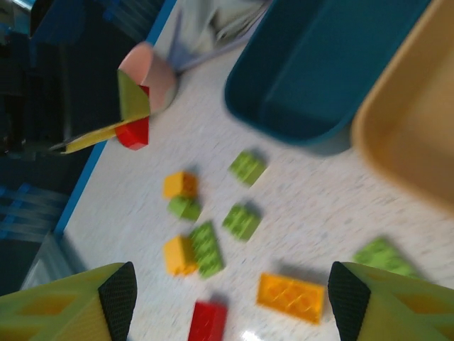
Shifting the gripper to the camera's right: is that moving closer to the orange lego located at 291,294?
yes
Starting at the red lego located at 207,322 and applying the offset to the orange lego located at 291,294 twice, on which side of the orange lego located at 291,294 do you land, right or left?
right
